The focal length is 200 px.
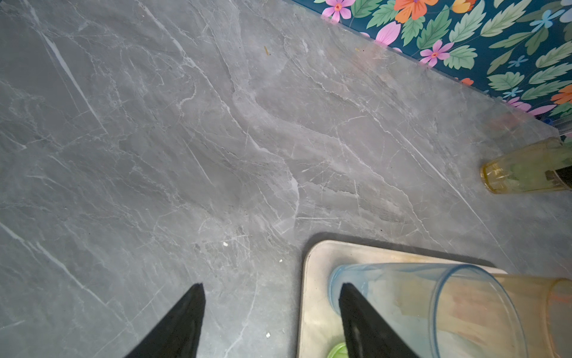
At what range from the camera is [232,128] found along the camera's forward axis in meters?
0.272

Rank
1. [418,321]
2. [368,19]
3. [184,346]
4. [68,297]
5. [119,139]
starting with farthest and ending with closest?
[368,19] > [119,139] > [68,297] > [418,321] > [184,346]

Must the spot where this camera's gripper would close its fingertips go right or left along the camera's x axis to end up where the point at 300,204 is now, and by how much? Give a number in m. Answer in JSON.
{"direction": "right", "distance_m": 0.035}

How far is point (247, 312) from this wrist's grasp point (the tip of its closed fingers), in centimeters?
15.8

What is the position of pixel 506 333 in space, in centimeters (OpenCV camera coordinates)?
(16.6, 10.2, 14.4)

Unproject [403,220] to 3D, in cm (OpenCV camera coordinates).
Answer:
(20.3, 5.9, 31.6)

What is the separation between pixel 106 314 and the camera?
0.189m

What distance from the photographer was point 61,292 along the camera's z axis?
0.184m

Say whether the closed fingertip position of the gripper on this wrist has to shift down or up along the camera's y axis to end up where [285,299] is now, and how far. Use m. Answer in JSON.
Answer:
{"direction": "down", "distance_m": 0.080}

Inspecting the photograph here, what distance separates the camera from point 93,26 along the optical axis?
0.252 meters

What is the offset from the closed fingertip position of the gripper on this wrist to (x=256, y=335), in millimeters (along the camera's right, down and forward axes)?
(-19, 108, 126)

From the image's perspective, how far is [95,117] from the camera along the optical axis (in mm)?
228

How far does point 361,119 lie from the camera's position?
0.344 metres

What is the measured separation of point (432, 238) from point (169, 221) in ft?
1.273

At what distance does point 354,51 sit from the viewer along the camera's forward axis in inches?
15.02

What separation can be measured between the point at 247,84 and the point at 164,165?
15.7cm

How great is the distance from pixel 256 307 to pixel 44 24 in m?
0.398

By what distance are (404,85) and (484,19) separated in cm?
17.6

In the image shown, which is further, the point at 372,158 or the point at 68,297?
the point at 372,158

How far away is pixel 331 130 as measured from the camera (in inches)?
12.58

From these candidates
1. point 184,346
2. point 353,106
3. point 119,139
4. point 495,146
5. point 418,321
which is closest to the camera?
point 184,346

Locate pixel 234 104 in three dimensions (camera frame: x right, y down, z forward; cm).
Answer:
(-5.7, -10.0, 28.2)

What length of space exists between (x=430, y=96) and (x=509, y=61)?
211 millimetres

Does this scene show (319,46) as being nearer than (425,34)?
Yes

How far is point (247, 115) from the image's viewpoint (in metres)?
0.283

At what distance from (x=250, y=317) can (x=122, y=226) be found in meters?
0.164

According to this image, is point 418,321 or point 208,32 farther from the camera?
point 208,32
